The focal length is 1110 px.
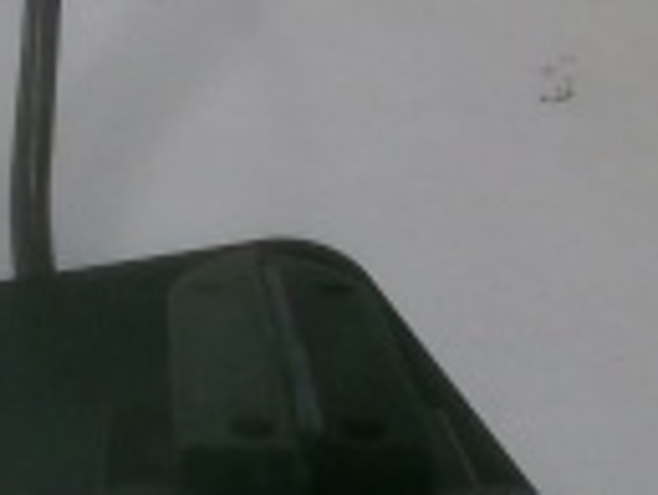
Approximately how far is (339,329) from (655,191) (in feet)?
0.672

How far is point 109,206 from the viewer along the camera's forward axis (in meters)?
0.238

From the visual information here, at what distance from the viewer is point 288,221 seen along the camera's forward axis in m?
0.246

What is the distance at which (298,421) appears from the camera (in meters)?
0.084

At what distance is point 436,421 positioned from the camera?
88 mm

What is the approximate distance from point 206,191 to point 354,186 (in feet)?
0.116

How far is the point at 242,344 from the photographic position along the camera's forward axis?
93 millimetres

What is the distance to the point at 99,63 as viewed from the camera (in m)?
0.284

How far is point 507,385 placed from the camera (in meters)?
0.219

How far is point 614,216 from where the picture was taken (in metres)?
0.273

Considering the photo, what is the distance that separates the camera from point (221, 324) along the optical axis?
3.75 inches

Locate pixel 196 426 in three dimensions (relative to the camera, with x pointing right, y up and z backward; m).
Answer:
(-0.010, -0.013, -0.082)

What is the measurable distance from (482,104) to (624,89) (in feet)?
0.157

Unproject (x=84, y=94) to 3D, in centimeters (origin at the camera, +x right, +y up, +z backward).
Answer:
(-6.1, 3.8, -27.1)

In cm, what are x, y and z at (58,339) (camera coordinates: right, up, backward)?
(-2.8, -1.0, -11.2)
